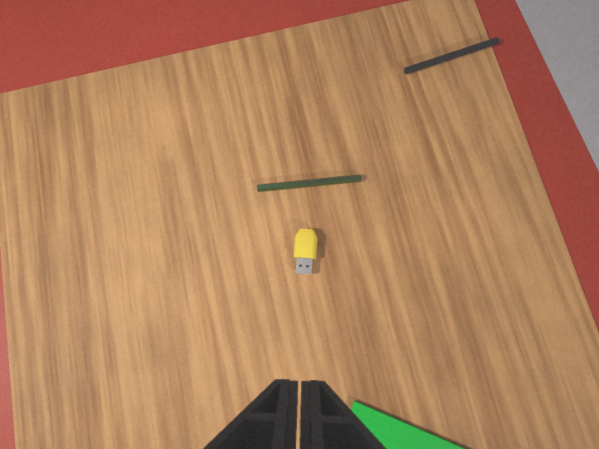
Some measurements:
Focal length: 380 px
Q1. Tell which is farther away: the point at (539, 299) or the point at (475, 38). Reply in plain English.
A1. The more distant is the point at (475, 38).

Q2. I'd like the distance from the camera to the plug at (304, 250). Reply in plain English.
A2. About 287 mm.

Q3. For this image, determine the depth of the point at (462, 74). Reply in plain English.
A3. The depth is 321 mm.

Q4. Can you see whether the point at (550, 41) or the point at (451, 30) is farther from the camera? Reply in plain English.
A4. The point at (550, 41), I'd say.

